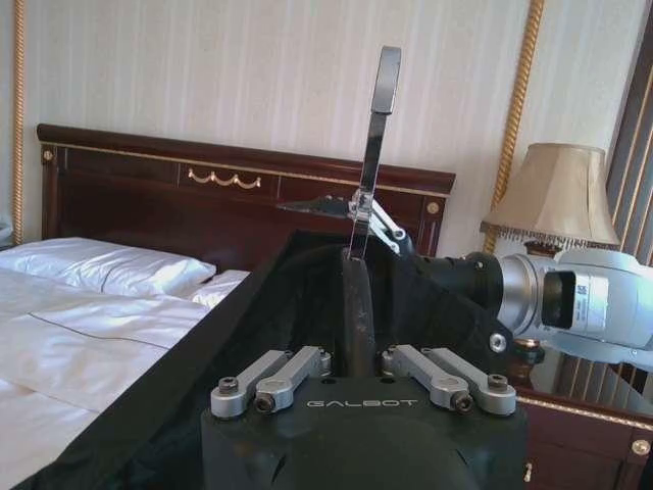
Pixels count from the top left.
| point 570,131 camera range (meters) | 1.533 |
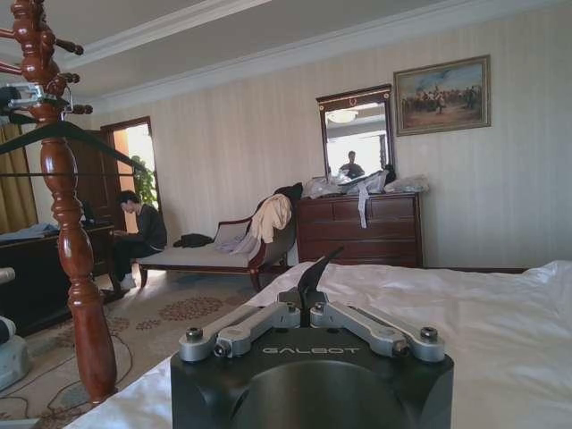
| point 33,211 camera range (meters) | 4.814 |
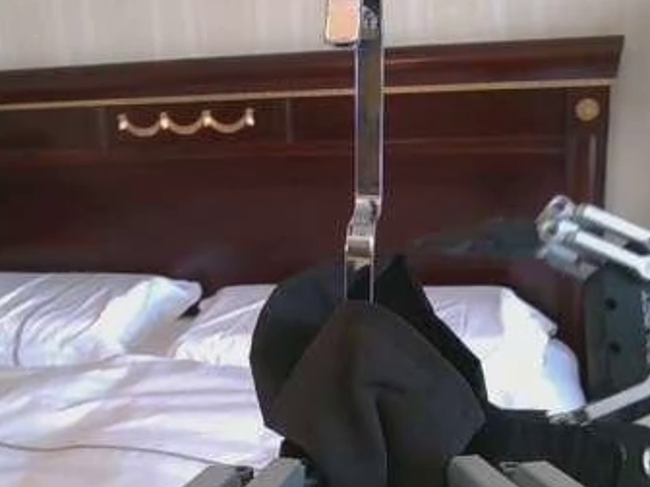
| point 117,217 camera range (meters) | 1.953 |
